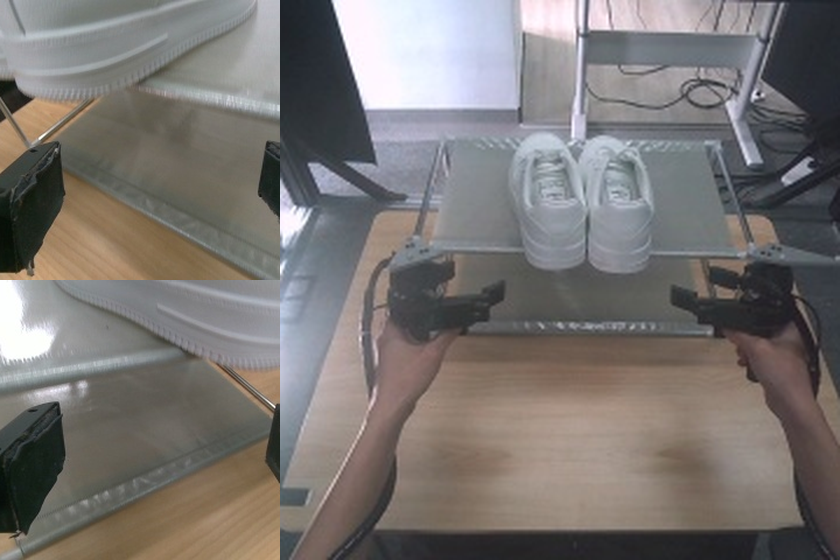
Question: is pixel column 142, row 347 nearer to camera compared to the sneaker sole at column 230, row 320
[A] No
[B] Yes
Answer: [A]

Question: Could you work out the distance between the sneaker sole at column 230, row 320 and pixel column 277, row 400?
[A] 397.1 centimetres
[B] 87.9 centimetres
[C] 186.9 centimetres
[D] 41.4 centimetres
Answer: [D]

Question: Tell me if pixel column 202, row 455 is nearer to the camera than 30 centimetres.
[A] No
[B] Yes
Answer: [A]

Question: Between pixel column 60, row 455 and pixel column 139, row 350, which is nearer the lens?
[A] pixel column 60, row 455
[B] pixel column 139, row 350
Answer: [A]

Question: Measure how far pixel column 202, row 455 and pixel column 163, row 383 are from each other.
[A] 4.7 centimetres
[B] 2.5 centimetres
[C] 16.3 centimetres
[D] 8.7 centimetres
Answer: [C]

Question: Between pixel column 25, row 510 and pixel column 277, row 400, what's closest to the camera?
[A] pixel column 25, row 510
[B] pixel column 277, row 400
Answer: [A]

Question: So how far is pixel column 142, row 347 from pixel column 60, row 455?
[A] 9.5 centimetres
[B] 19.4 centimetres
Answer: [A]

